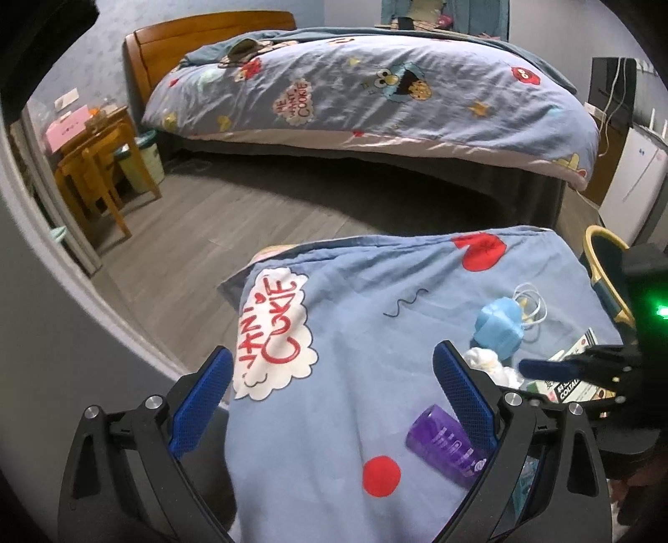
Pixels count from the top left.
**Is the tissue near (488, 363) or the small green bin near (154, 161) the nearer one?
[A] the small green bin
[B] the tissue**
B

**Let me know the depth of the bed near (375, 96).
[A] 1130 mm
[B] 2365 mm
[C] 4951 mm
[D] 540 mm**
D

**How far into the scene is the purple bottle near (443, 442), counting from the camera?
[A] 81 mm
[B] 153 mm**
B

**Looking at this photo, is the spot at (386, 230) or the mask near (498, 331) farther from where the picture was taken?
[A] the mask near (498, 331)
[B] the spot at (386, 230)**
B

